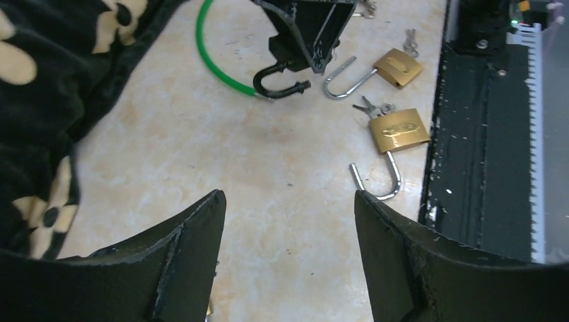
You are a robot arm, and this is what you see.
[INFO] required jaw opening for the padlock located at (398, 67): 0.06 m.
